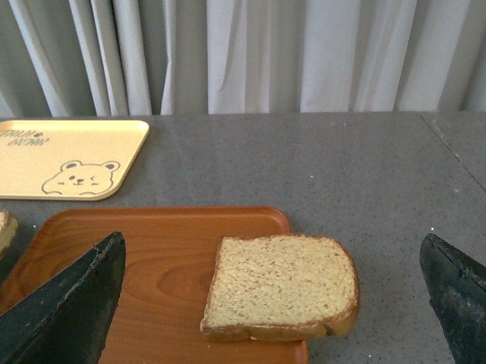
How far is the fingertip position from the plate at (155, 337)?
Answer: about 282 millimetres
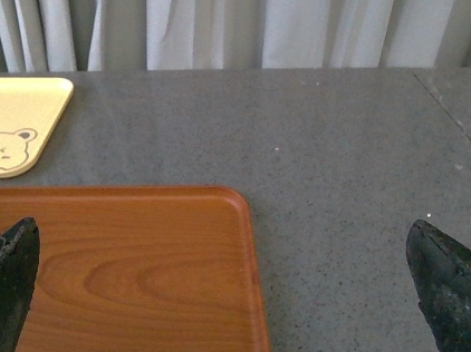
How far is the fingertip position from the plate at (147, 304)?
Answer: about 284 millimetres
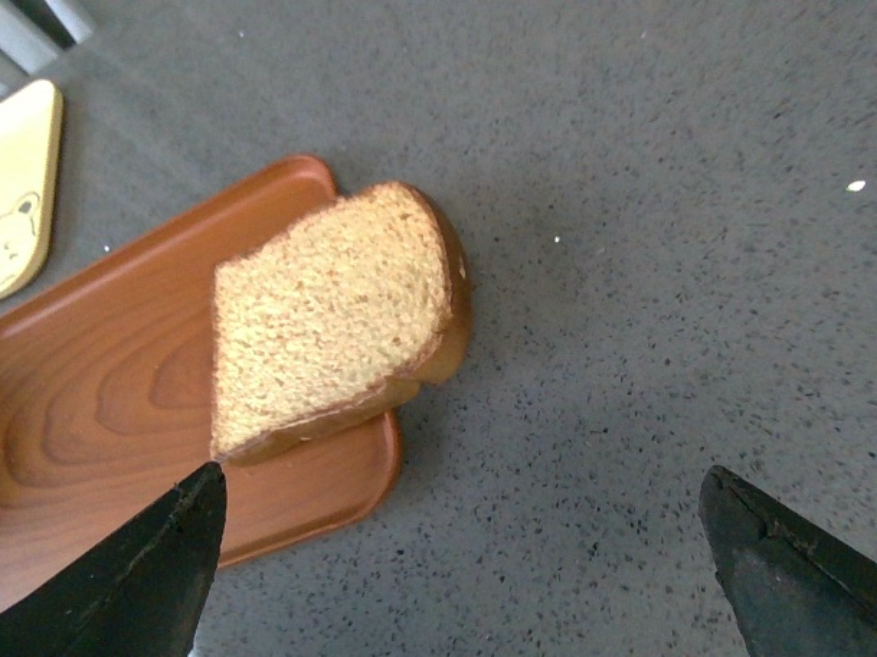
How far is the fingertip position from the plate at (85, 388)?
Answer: about 337 millimetres
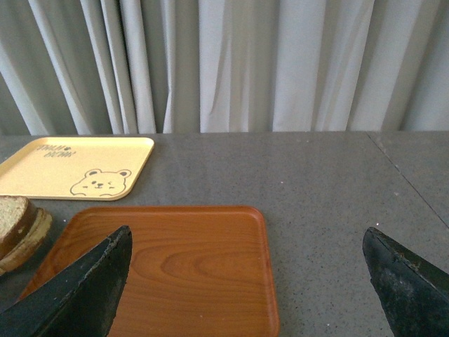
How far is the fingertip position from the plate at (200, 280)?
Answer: about 284 millimetres
